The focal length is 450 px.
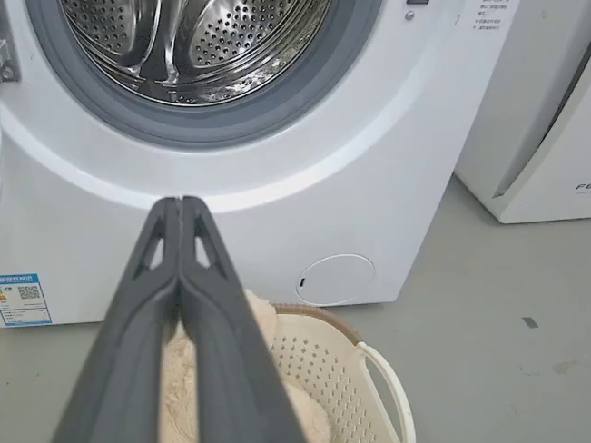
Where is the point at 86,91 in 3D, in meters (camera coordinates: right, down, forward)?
(-0.213, -0.134, 0.414)

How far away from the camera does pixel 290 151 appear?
0.529m

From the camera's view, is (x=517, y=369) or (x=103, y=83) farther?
(x=517, y=369)

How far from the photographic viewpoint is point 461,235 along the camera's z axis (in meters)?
0.950

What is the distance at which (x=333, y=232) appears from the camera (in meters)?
0.612

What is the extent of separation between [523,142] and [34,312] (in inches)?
34.63

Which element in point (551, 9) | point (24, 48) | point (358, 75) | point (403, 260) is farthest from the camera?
point (551, 9)

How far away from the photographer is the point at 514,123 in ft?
2.959

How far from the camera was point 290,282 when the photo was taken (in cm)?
66.1

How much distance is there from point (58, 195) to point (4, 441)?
1.075ft

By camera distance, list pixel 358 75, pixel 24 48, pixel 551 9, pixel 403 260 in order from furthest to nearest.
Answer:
pixel 551 9
pixel 403 260
pixel 358 75
pixel 24 48

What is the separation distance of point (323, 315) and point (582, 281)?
57.9cm

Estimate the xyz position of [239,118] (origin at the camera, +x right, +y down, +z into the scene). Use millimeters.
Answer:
(-63, -116, 492)

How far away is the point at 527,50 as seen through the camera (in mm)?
841

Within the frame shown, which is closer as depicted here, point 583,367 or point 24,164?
point 24,164

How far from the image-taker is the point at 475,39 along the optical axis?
0.476 m

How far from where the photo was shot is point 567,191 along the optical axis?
0.941m

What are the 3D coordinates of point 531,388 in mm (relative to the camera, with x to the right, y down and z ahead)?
(320, 230, 711)

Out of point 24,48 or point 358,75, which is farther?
point 358,75

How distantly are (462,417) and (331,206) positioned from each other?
13.10 inches

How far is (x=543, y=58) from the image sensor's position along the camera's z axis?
0.815 metres

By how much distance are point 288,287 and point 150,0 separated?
0.529 meters

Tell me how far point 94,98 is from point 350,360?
40.0 centimetres
